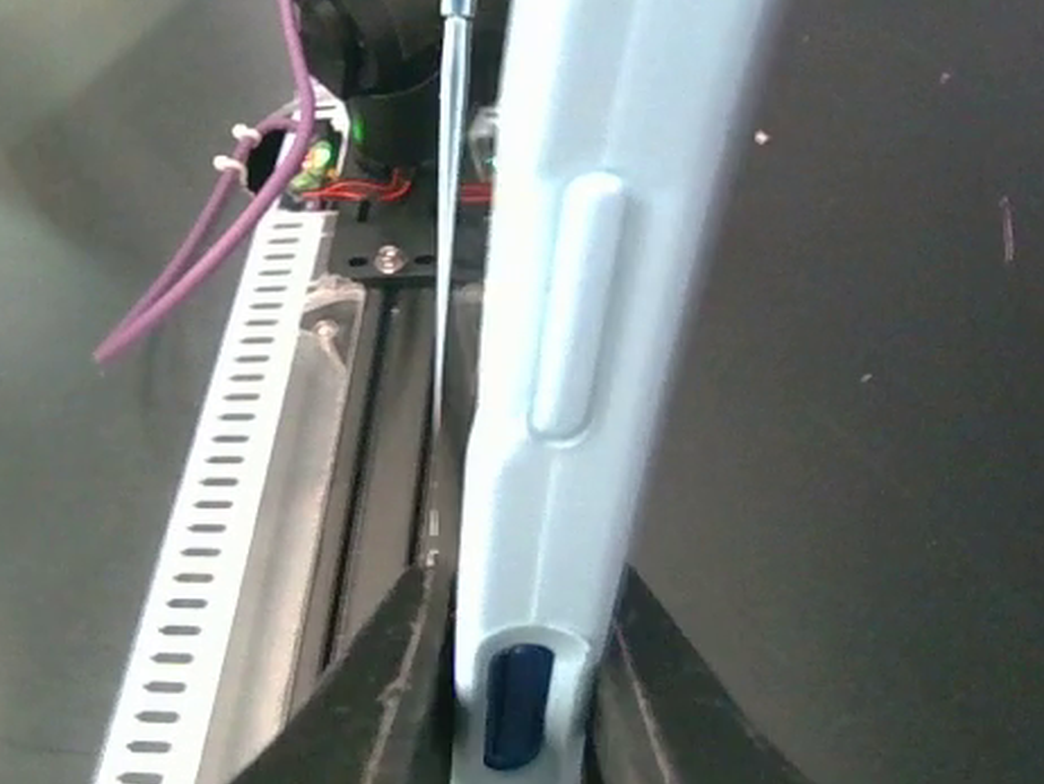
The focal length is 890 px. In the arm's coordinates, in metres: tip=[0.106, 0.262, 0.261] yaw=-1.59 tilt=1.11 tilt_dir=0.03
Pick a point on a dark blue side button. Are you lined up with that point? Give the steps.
Dark blue side button: pixel (518, 678)
Spot straight below the gripper: (518, 611)
Offset right in the picture ≈ 0.002 m
Offset up in the picture ≈ -0.012 m
Picture right, in the arm's axes = (cos(yaw), sin(yaw)) = (cos(-1.59), sin(-1.59)) = (-0.019, -1.000)
Picture up, in the arm's axes = (-sin(yaw), cos(yaw)) = (1.000, -0.019)
Move = offset right × picture right + offset up × picture up = 0.002 × (-0.019, -1.000) + (-0.012) × (1.000, -0.019) = (-0.012, -0.002) m
New position = tip + move = (0.106, 0.262) + (-0.012, -0.002) = (0.094, 0.260) m
Length of the move = √((-0.012)² + (-0.002)²) = 0.012 m
Lined up (within 0.02 m)? 0.012 < 0.02, so yes
